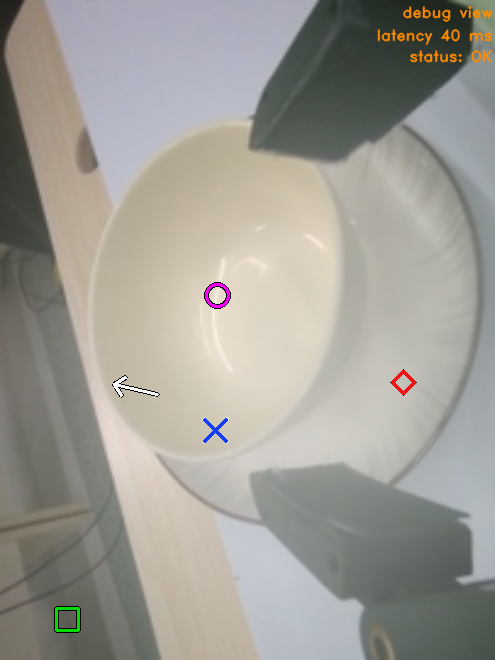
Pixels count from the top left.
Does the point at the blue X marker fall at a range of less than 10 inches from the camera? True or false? True
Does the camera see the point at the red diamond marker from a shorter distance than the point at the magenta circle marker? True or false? True
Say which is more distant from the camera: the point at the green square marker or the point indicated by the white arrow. The point at the green square marker
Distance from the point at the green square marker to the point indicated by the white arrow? 58.7 inches
